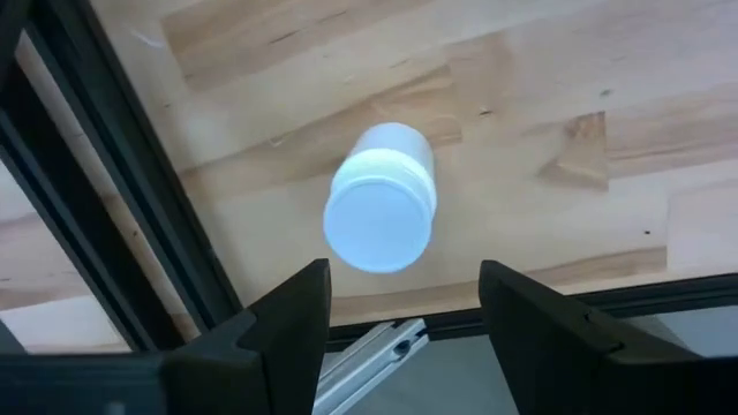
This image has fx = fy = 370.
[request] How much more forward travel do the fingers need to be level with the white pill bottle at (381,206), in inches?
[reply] 0.5 in
